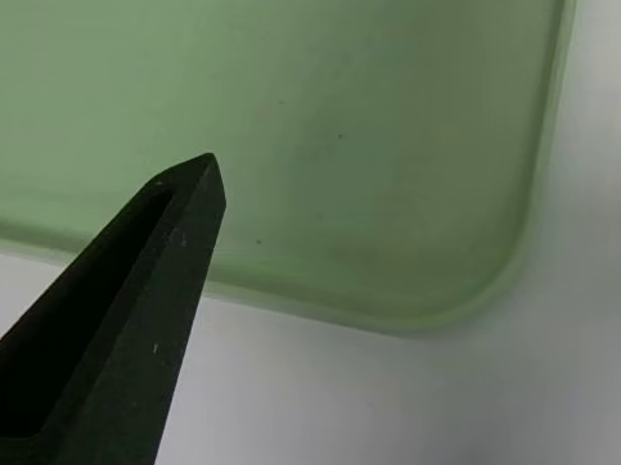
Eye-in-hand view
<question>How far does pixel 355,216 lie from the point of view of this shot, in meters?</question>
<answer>0.237 m</answer>
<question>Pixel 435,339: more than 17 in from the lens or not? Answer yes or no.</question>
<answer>No</answer>
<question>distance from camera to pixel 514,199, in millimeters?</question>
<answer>223 mm</answer>
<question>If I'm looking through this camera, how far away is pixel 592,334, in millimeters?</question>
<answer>212 mm</answer>
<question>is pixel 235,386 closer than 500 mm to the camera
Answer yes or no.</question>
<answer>Yes</answer>
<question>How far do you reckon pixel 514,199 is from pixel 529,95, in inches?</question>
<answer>1.2 in</answer>
